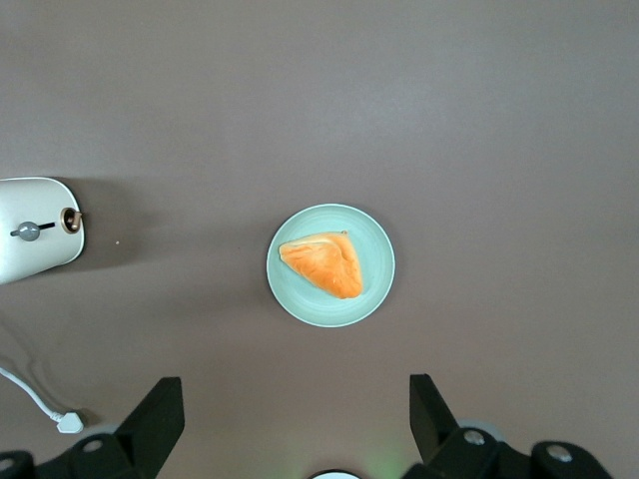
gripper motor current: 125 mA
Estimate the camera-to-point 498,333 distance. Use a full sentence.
The distance from the camera to point 498,333 is 65.1cm.
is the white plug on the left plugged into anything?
no, it's just lying loose on the surface.
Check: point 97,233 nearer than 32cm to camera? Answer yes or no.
No.
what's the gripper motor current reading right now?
it's reading 125 mA.
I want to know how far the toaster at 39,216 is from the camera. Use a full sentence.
The camera is separated from the toaster at 39,216 by 50.6cm.
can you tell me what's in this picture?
a golden pastry sits on a pale green plate, with part of a white appliance and a white plug off to the left and dark gripper parts along the bottom edge.
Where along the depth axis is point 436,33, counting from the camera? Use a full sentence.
Looking through the camera, point 436,33 is about 55.9cm away.
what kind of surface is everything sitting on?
it's all on a plain, smooth grey-brown surface.
